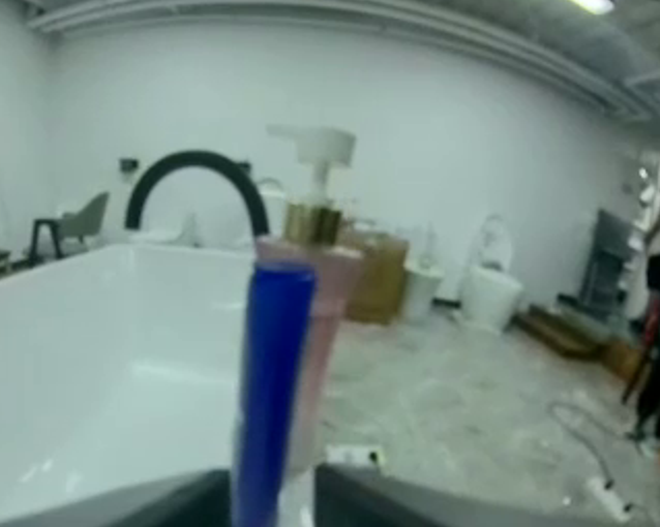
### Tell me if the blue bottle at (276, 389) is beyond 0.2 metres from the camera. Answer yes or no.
no

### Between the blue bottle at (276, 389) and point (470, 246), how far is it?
about 3.22 metres

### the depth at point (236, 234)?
about 2.80 metres

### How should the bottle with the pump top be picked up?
Grip its body, not the pump

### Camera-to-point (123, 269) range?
about 0.96 metres

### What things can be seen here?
Bathtub, black curved faucet, pink pump bottle, blue tube-like object, chair, toilets, wooden cabinet, power strip

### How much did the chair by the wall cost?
Can't tell from a photo

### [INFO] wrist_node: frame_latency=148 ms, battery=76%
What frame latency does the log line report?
The log line reports a frame latency of 148 ms.

